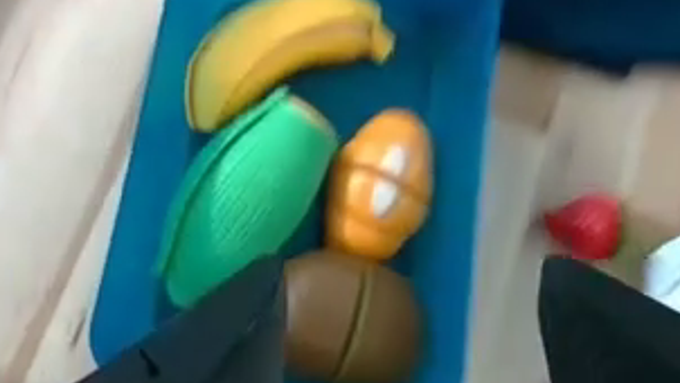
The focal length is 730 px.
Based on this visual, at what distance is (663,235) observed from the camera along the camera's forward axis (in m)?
0.34

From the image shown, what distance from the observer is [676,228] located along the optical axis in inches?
13.53

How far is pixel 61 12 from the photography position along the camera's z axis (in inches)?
13.15

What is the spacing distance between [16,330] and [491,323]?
0.20 meters

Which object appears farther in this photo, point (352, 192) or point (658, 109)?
point (658, 109)

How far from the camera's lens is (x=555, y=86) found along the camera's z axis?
0.35 meters

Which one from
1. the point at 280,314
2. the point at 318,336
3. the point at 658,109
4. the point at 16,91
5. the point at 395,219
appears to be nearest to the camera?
the point at 280,314

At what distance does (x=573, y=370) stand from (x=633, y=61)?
0.977ft

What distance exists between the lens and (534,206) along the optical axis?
13.32 inches

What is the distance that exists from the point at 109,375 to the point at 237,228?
212 millimetres

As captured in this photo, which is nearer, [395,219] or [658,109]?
[395,219]

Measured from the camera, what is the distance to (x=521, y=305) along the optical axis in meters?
0.33

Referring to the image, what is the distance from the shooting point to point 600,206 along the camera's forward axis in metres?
0.31

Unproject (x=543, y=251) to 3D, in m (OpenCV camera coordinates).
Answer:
(0.094, 0.027, 0.334)

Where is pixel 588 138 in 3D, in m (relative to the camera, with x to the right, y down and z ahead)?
(0.121, -0.026, 0.349)

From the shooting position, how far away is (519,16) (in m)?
0.35

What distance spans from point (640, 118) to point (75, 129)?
0.875 feet

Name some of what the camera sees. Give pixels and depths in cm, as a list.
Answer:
- yellow banana (284,43): 30.8 cm
- teal tupperware (374,28): 32.7 cm
